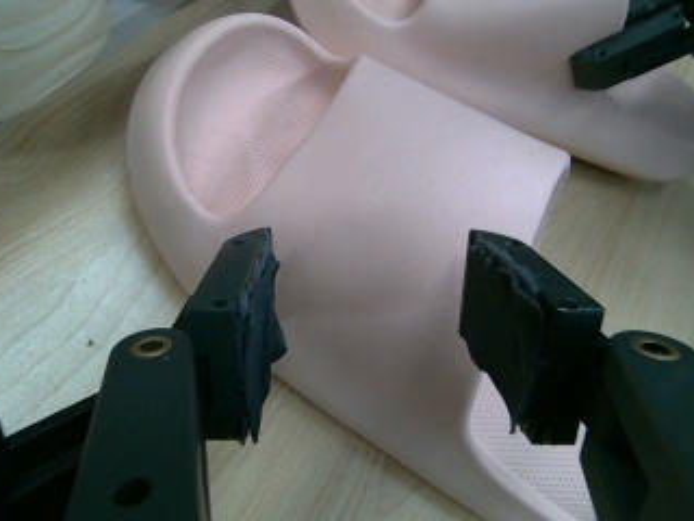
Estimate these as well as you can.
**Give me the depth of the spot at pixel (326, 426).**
16.6 cm

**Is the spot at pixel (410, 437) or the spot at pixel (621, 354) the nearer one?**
the spot at pixel (621, 354)

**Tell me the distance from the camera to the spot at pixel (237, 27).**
16.0 cm

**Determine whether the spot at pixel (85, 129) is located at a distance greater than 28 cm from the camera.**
nope

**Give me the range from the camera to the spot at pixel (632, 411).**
6.4 cm

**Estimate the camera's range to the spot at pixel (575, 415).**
8.1 cm

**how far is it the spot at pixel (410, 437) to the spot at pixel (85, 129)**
15.8 cm

